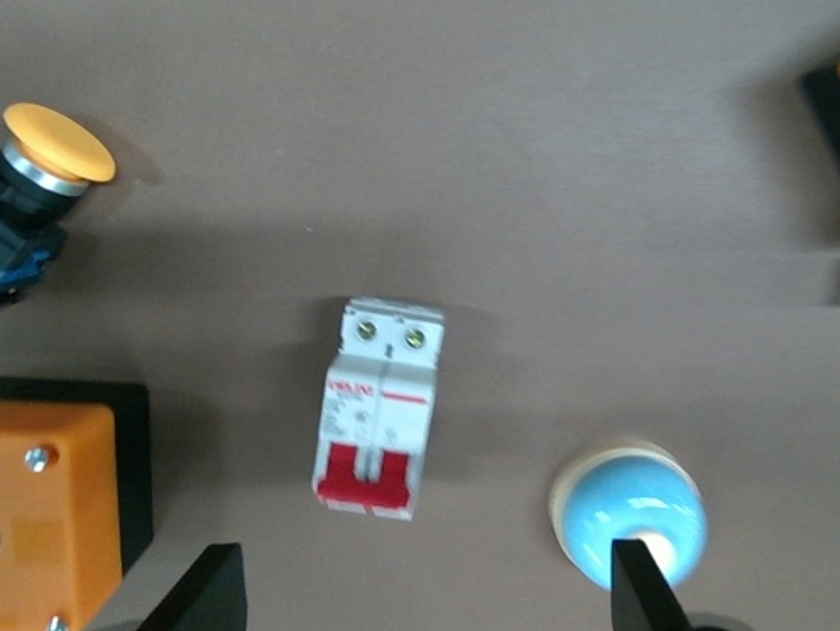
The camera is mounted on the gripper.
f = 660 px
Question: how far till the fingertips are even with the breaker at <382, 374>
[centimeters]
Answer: 6.2 centimeters

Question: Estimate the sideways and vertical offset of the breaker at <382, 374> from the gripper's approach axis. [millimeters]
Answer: left 18 millimeters, up 34 millimeters

